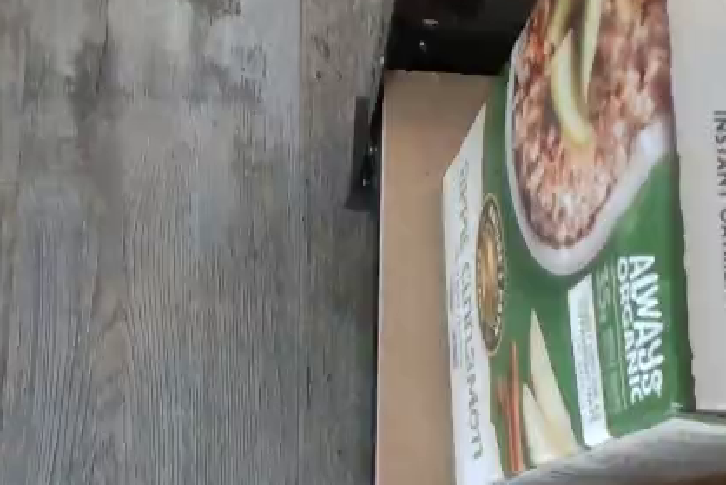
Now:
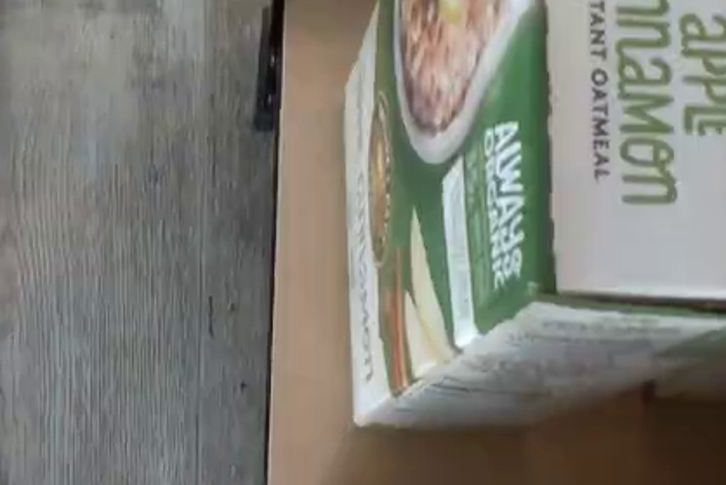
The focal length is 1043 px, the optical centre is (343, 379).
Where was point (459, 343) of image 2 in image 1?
[588, 442]
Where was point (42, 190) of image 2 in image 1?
[150, 269]
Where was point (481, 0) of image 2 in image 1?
[612, 140]
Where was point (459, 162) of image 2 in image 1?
[587, 279]
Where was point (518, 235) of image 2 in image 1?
[657, 358]
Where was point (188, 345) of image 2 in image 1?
[287, 413]
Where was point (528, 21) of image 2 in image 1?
[662, 167]
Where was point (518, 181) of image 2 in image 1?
[656, 309]
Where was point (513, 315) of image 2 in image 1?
[650, 426]
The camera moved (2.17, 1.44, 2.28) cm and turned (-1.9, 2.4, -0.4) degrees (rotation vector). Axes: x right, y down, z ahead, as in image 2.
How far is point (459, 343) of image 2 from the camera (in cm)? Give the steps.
In image 1: (588, 442)
Lens distortion: small
Corrected for the turn = (588, 442) rotated by (1.9, -2.4, 0.4) degrees = (542, 408)
Parallax in x = 542 - 459 = 83 px
Pixels from centre = 542 - 343 = 199 px
Depth = (focal length * move right - pixels from centre * move ahead) / parallax = (1043 * 2.17 - 199 * 2.28) / 83 = (2263.31 - 453.72) / 83 = 1809.59 / 83 = 21.8 cm
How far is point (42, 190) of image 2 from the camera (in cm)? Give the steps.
In image 1: (150, 269)
Lens distortion: small
Corrected for the turn = (150, 269) rotated by (1.9, -2.4, 0.4) degrees = (104, 231)
Parallax in x = 104 - 42 = 62 px
Pixels from centre = 104 - 343 = -239 px
Depth = (focal length * move right - pixels from centre * move ahead) / parallax = (1043 * 2.17 - (-239) * 2.28) / 62 = (2263.31 - (-544.92)) / 62 = 2808.23 / 62 = 45.3 cm
